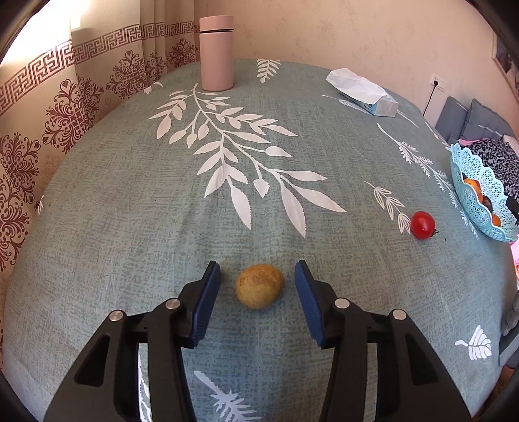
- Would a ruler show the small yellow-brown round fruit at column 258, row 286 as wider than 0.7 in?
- Yes.
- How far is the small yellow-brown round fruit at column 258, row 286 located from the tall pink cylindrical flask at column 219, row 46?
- 14.9 in.
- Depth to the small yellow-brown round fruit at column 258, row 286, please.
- 4.0 in.
